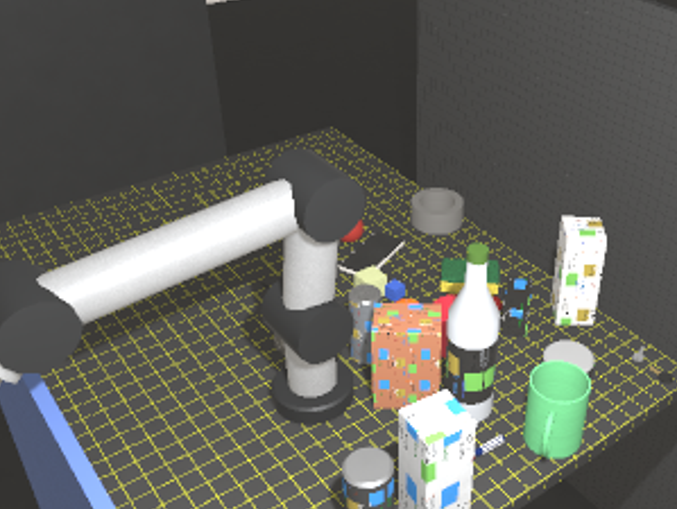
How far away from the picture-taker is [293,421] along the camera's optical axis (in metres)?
1.28

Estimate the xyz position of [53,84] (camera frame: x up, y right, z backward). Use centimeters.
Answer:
(41.5, -68.5, -213.6)

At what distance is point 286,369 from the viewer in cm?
133.2

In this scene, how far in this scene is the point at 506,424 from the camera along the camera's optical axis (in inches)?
49.22

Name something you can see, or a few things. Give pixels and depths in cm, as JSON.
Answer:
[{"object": "bottle", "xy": [474, 338], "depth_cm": 115.9}, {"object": "phone", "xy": [372, 254], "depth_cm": 162.9}, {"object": "can", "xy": [367, 496], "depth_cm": 103.4}, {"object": "box", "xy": [435, 464], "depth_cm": 100.4}]

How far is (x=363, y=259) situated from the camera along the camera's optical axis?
63.69 inches

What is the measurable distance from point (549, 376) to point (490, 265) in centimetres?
37.0

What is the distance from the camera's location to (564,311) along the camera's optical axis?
1.42m

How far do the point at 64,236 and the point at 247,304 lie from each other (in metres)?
0.45

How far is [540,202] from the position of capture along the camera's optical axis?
6.361 ft

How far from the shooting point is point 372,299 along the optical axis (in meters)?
1.31

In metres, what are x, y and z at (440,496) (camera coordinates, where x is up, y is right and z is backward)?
(-0.309, 0.131, -1.044)

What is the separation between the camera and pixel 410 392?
4.168 ft

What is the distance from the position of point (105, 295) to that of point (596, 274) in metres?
0.79
